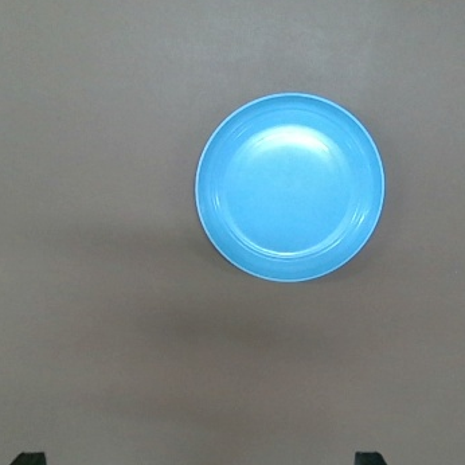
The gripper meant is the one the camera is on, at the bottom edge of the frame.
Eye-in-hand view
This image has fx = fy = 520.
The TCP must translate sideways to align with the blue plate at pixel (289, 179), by 6.8 cm right.
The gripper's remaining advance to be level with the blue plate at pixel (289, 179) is 40.9 cm.
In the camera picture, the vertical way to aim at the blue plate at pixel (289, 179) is up.
